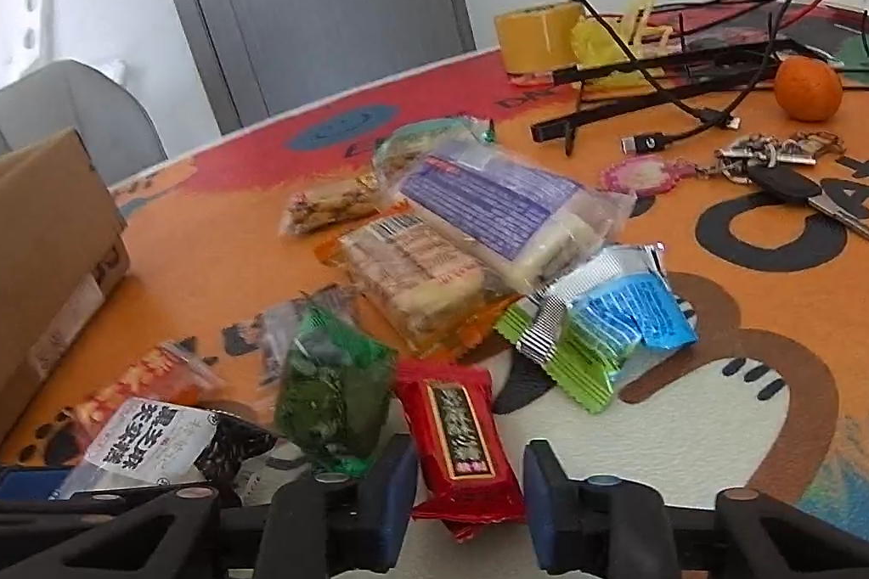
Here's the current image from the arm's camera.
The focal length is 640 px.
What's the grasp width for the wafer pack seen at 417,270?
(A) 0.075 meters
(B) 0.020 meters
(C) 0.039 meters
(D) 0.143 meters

C

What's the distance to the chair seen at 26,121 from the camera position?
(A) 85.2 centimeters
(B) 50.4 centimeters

A

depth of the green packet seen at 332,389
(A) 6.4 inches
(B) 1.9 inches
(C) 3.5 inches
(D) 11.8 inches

A

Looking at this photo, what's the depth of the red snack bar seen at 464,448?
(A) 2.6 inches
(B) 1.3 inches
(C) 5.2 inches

C

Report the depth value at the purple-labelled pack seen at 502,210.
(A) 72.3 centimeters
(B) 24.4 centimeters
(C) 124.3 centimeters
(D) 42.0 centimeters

B

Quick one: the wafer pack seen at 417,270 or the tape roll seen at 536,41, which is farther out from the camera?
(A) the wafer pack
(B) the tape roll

B

